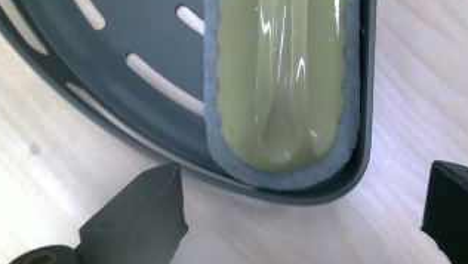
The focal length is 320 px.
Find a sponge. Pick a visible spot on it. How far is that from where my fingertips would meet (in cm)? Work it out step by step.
Where the fingertips would meet: at (300, 178), depth ≈ 11.2 cm
Sponge: at (251, 140), depth ≈ 14.7 cm
Forward = object depth - fingertip depth = 14.7 - 11.2 = 3.5 cm
Right of the fingertips ≈ -2.0 cm
Down from the fingertips ≈ -1.5 cm
Total distance = √(forward² + right² + down²) = √(3.5² + (-2.0)² + (-1.5)²) = 4.3 cm
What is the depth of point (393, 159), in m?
0.191
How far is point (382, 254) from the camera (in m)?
0.193
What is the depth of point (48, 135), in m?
0.190
